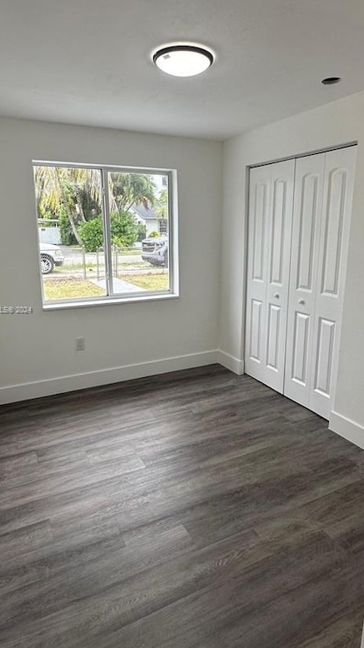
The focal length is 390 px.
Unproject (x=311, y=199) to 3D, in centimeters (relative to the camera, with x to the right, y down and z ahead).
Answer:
(99, -96, 292)

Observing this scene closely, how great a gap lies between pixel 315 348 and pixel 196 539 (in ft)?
5.70

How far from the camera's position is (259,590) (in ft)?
5.57

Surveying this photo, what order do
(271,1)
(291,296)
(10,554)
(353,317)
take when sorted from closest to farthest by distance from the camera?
(271,1), (10,554), (353,317), (291,296)

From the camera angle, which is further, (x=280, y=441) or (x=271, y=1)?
(x=280, y=441)

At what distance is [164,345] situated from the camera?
4065 mm

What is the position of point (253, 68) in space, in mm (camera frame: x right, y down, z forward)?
(383, -1364, 2007)

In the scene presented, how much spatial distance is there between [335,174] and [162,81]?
136cm

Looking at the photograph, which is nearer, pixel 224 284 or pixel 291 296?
pixel 291 296

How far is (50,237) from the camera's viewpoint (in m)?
3.40

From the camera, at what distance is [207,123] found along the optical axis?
122 inches

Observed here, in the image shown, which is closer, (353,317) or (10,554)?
(10,554)

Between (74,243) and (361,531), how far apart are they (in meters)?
3.02

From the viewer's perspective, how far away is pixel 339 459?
8.56 ft

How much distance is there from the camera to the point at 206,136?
3544 millimetres

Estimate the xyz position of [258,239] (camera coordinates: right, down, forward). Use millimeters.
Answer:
(712, -789, 3543)

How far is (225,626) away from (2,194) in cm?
313

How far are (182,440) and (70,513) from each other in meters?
0.95

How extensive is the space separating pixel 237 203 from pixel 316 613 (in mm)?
3131

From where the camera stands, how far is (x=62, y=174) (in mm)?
3346

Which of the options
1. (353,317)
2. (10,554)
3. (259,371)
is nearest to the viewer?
(10,554)

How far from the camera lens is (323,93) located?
241 centimetres

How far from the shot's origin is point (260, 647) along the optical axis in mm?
1482
